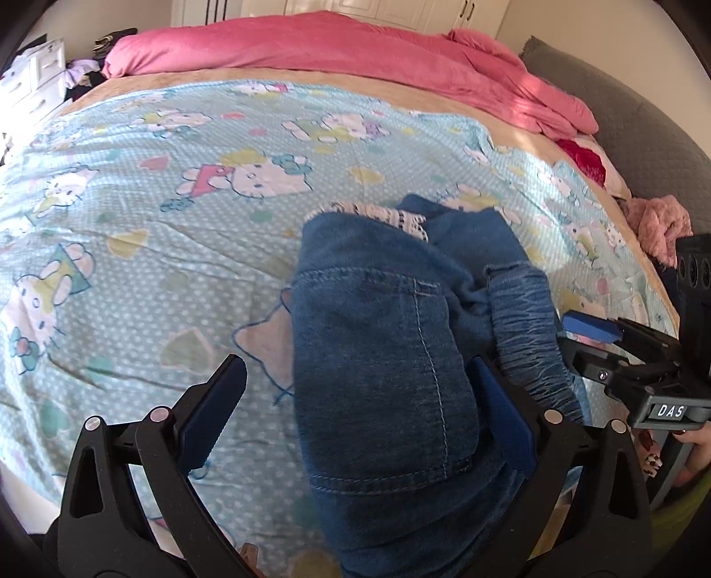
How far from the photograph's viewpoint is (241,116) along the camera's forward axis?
0.914 ft

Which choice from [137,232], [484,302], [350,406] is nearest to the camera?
[350,406]

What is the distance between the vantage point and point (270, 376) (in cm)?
12.5

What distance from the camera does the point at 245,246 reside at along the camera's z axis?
17.0 cm

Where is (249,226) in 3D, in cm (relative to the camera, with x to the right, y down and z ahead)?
(-7.5, -4.1, 18.2)

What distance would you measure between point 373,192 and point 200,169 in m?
0.164

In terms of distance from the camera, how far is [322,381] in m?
0.102

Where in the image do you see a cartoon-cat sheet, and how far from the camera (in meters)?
(156, 187), 0.185 meters

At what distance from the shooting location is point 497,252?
183 millimetres

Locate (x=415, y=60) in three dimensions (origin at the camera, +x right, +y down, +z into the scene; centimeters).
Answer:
(16.2, -60.2, 54.2)

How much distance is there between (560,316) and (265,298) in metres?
0.235

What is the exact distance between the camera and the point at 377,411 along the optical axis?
0.090 meters

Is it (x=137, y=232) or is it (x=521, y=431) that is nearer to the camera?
(x=521, y=431)

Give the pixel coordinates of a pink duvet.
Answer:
(311, 45)

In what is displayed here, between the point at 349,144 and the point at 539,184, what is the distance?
339 millimetres

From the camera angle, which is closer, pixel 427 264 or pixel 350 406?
pixel 350 406

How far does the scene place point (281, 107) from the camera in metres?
0.314

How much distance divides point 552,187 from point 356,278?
0.477 m

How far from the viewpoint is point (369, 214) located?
160mm
